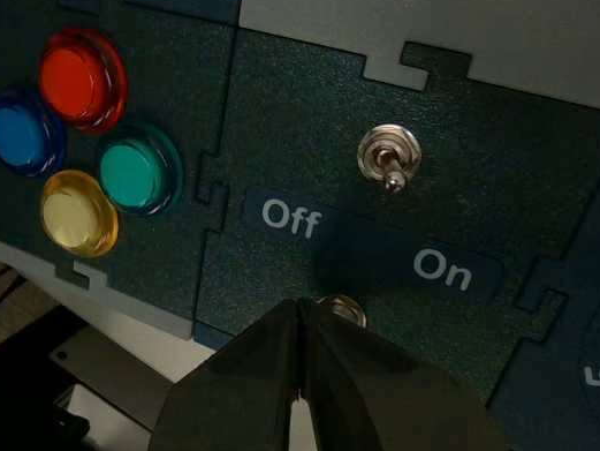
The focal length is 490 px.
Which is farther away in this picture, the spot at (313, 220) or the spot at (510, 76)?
The spot at (313, 220)

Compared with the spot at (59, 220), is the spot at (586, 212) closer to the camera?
Yes

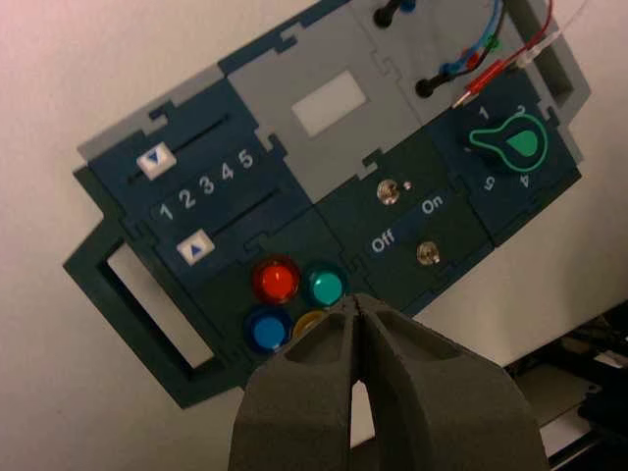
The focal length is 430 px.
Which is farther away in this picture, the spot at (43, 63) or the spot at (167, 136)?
The spot at (43, 63)

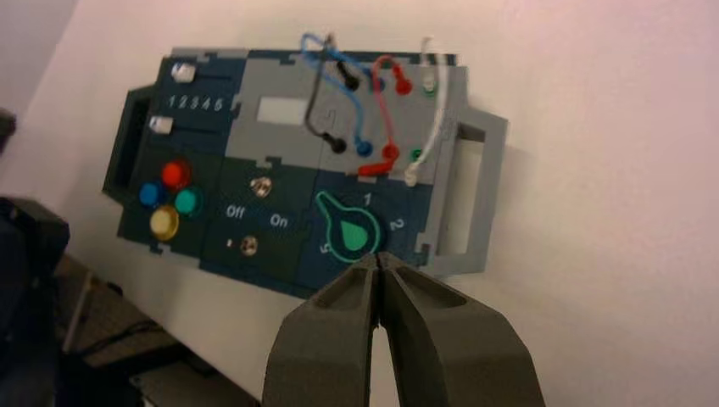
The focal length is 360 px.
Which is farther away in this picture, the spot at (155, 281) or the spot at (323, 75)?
The spot at (155, 281)

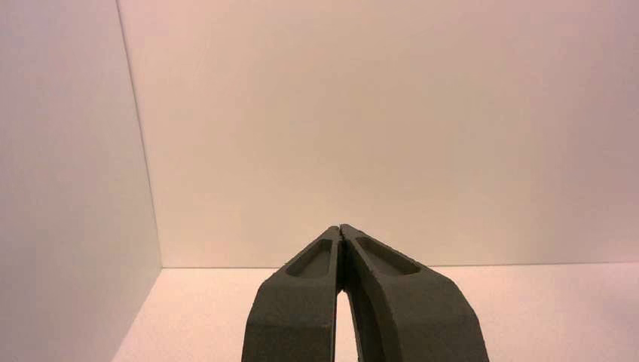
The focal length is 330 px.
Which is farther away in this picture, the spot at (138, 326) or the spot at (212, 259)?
The spot at (212, 259)

